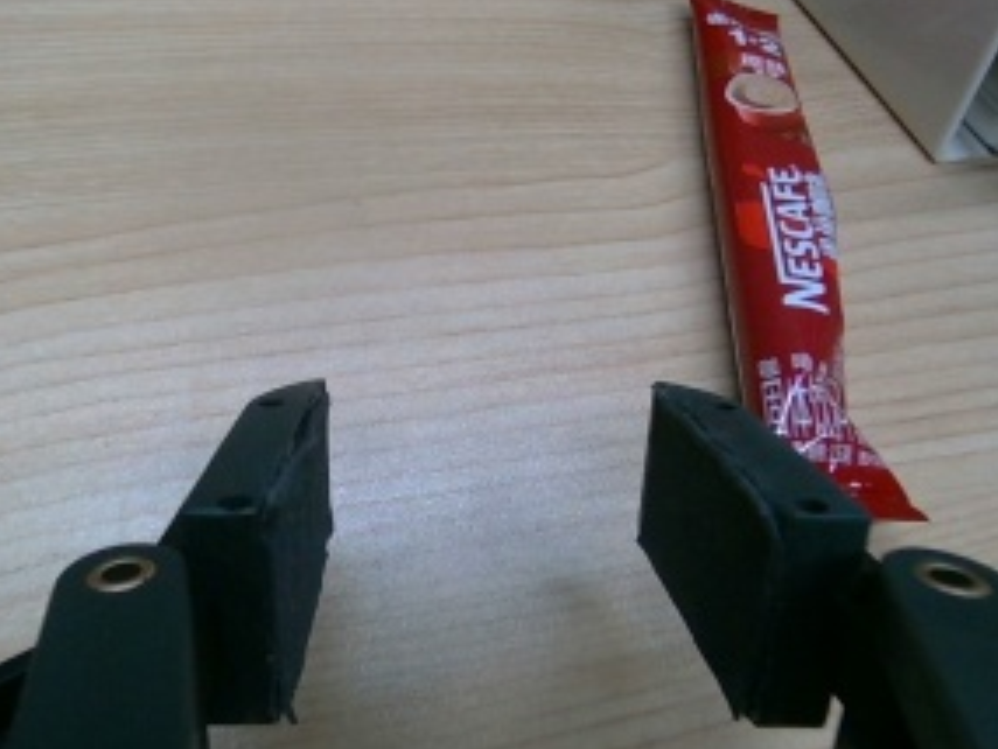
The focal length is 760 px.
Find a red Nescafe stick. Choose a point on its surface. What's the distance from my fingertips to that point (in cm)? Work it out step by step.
Where the fingertips would meet: pixel (486, 442), depth ≈ 11.2 cm
Red Nescafe stick: pixel (775, 208), depth ≈ 14.4 cm
Forward = object depth − fingertip depth = 14.4 − 11.2 = 3.2 cm
Right of the fingertips ≈ 5.9 cm
Down from the fingertips ≈ -4.3 cm
Straight-line distance = √(forward² + right² + down²) = √(3.2² + 5.9² + (-4.3)²) = 8.0 cm
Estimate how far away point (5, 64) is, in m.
0.172
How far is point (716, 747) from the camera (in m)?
0.105
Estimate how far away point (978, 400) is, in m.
0.141
